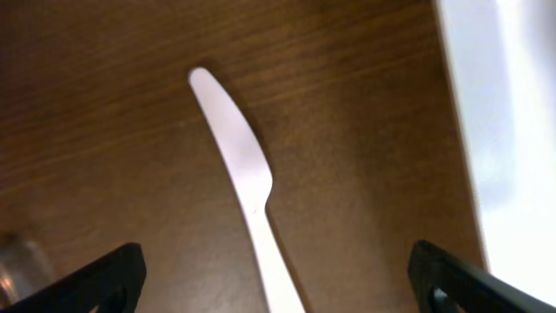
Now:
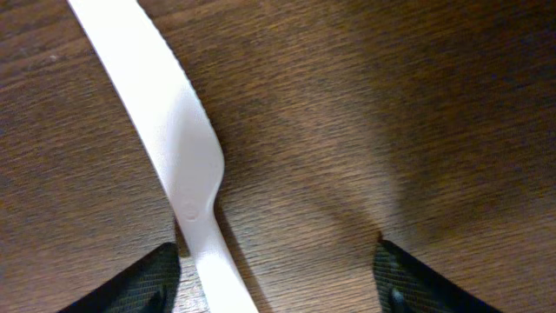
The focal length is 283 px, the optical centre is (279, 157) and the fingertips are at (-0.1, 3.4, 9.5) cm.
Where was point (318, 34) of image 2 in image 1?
[324, 113]
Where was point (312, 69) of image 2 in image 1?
[321, 131]
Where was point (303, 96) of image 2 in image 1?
[316, 145]
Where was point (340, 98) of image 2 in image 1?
[337, 147]
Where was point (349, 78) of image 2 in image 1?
[342, 136]
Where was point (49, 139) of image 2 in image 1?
[175, 167]
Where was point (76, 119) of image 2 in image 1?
[192, 156]
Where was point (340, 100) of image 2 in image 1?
[337, 148]
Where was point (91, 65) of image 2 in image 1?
[203, 128]
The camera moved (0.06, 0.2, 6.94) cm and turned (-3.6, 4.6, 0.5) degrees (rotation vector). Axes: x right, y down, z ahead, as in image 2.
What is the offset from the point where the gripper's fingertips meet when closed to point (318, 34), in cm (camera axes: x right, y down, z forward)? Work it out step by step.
Same point in image 1: (324, 113)
Lens distortion: small
Corrected for the turn = (324, 113) rotated by (3.6, -4.6, -0.5) degrees = (301, 95)
Shift in y = 95 - 34 = 61 px
Pixels from centre = 95 - 157 = -62 px
Depth = (focal length * move down - pixels from centre * move ahead) / shift = (283 * 0.2 - (-62) * 6.94) / 61 = (56.6 - (-430.28)) / 61 = 486.88 / 61 = 8.0 cm
Right of the camera = (x - centre x) * depth / focal length = (318 - 279) * 8.0 / 283 = 1.1 cm
Down from the camera = (y - centre y) * depth / focal length = (34 - 157) * 8.0 / 283 = -3.5 cm
Offset = (right, down, depth) - fingertips = (1.1, -3.5, 8.0) - (-0.1, 3.4, 9.5) = (1.2, -6.9, -1.5) cm
Between the fingers? no
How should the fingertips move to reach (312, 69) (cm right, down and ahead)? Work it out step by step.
Same point in image 1: (321, 131)
Lens distortion: small
Corrected for the turn = (321, 131) rotated by (3.6, -4.6, -0.5) degrees = (298, 113)
Shift in y = 113 - 69 = 44 px
Pixels from centre = 113 - 157 = -44 px
Depth = (focal length * move down - pixels from centre * move ahead) / shift = (283 * 0.2 - (-44) * 6.94) / 44 = (56.6 - (-305.36)) / 44 = 361.96 / 44 = 8.2 cm
Right of the camera = (x - centre x) * depth / focal length = (312 - 279) * 8.2 / 283 = 1.0 cm
Down from the camera = (y - centre y) * depth / focal length = (69 - 157) * 8.2 / 283 = -2.5 cm
Offset = (right, down, depth) - fingertips = (1.0, -2.5, 8.2) - (-0.1, 3.4, 9.5) = (1.1, -5.9, -1.3) cm
Between the fingers? no
